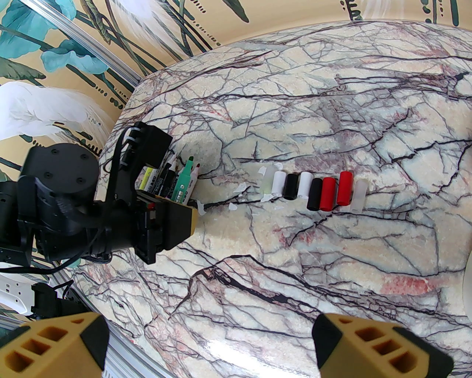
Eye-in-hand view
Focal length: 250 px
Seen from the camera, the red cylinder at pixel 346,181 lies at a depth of twenty-five centimetres.
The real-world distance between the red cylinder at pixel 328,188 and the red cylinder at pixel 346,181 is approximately two centimetres.
